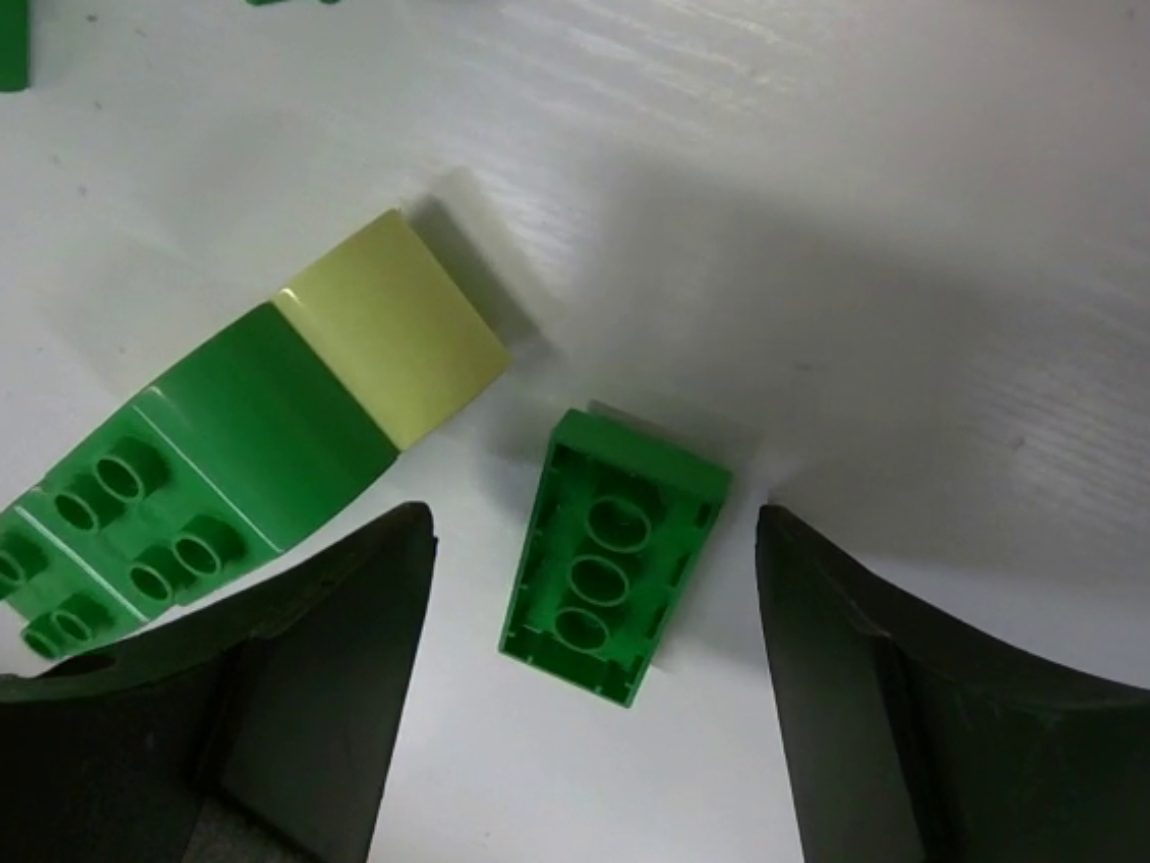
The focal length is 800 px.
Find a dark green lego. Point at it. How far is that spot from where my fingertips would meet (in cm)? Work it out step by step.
Where the fingertips would meet: at (591, 524), depth ≈ 14.9 cm
Dark green lego: at (245, 446), depth ≈ 11.6 cm
Forward = object depth − fingertip depth = 11.6 − 14.9 = -3.3 cm
Right of the fingertips ≈ -4.9 cm
Down from the fingertips ≈ -1.5 cm
Straight-line distance = √(forward² + right² + down²) = √((-3.3)² + (-4.9)² + (-1.5)²) = 6.1 cm
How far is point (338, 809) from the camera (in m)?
0.103
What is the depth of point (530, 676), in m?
0.196
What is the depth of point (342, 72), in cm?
12.6
